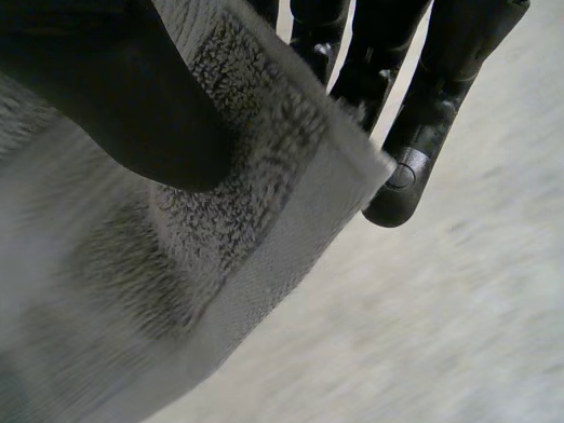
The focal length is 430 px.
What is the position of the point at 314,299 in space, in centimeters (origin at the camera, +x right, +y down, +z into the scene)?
(4.6, 12.5, 60.9)

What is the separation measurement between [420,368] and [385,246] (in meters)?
0.185

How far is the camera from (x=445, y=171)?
71.0 centimetres

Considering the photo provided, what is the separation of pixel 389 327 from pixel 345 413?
137 millimetres

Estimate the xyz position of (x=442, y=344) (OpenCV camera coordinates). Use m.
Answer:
(0.239, 0.200, 0.647)

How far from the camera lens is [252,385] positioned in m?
0.560

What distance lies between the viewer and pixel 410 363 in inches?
24.74

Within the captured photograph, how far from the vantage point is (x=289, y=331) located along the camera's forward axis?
589 mm

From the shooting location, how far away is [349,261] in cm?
63.5

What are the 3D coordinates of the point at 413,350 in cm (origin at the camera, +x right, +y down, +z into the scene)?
(19.2, 20.4, 63.4)

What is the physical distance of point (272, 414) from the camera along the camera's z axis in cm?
55.9

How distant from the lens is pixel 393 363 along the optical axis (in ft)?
2.041

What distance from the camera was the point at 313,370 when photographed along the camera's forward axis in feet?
1.928

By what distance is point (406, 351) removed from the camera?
24.82 inches
